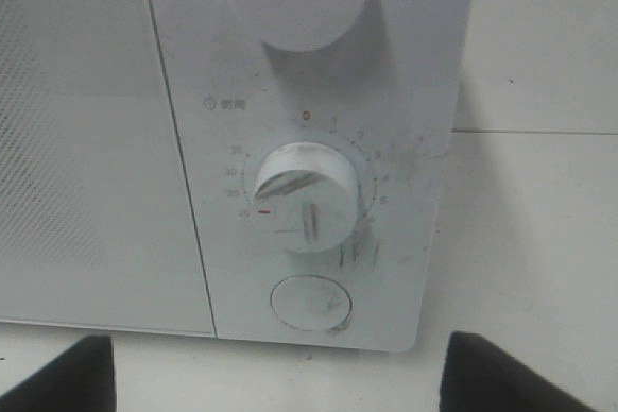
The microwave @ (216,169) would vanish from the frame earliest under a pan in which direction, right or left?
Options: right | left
right
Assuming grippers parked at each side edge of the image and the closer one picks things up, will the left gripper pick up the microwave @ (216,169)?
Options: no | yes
yes
